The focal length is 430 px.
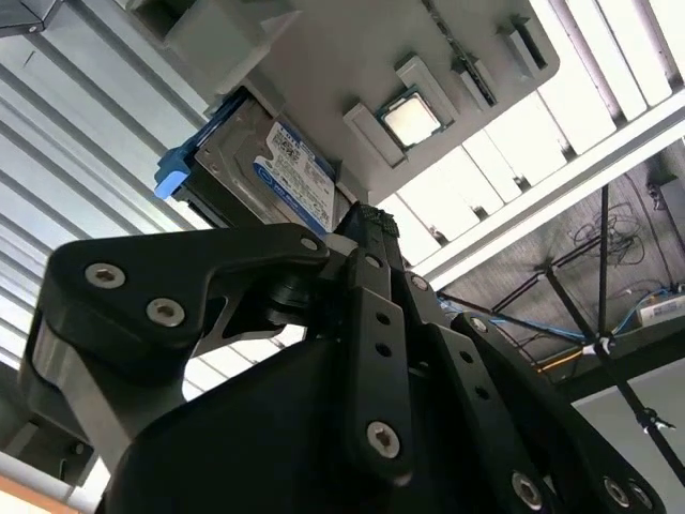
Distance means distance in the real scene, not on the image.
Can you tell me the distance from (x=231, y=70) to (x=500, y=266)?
4.419ft

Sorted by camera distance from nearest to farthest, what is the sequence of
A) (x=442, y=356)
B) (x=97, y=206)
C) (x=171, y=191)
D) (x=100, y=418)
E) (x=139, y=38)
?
(x=100, y=418)
(x=442, y=356)
(x=171, y=191)
(x=139, y=38)
(x=97, y=206)

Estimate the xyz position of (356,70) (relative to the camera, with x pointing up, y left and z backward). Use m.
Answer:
(0.127, -0.011, -0.291)

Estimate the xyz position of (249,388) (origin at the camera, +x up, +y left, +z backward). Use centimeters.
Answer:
(-2.2, 1.5, -7.1)

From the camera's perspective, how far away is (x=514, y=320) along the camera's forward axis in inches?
48.81

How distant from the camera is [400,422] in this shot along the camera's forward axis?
0.223ft

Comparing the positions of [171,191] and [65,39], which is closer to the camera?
[171,191]

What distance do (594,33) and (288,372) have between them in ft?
1.063

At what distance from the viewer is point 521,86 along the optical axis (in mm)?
295

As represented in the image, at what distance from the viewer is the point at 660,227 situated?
4.224ft

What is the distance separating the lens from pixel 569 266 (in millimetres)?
1372

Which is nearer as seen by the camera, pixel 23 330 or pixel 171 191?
pixel 171 191

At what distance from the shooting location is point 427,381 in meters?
0.092

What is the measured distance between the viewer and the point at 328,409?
0.073m

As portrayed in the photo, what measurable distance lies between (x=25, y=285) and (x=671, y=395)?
186.7cm

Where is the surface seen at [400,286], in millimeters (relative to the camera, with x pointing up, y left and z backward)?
(-9, -18, -124)

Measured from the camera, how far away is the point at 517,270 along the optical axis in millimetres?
1392

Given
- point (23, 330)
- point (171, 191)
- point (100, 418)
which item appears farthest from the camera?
point (23, 330)

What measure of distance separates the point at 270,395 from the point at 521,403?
6.2cm

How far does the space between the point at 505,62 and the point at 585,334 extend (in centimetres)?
105.9

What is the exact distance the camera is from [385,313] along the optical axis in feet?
0.315

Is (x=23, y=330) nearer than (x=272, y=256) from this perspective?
No

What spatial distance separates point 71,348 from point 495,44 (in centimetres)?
29.9
